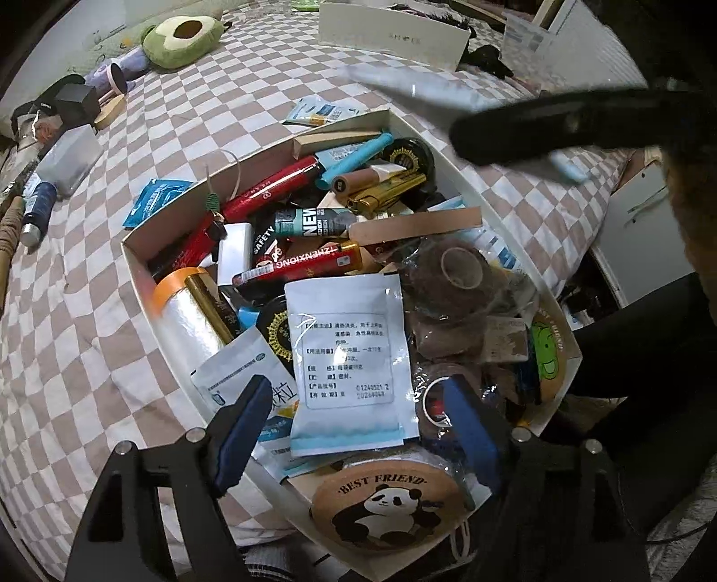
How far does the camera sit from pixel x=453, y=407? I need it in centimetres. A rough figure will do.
It's roughly 10 centimetres from the lens.
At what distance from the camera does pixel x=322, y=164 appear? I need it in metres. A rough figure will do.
0.20 metres.
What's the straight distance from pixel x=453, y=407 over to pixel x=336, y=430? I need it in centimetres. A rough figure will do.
Close to 6 centimetres.
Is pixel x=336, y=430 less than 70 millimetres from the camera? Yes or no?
No.
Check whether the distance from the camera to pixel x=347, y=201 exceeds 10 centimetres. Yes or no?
Yes.
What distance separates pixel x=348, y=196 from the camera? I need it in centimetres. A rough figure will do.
19 centimetres or so.
